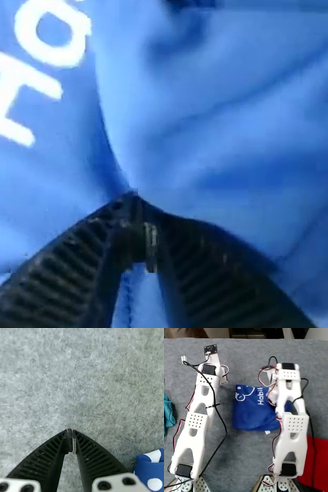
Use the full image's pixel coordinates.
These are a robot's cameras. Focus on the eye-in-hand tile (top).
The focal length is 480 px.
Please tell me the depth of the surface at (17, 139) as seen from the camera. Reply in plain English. The surface at (17, 139) is at a depth of 12.7 cm.
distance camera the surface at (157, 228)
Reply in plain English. In this image, the depth of the surface at (157, 228) is roughly 12.0 cm.
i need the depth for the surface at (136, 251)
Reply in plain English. From the lens, the surface at (136, 251) is about 12.5 cm away.
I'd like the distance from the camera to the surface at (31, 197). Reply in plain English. The surface at (31, 197) has a depth from the camera of 13.5 cm.
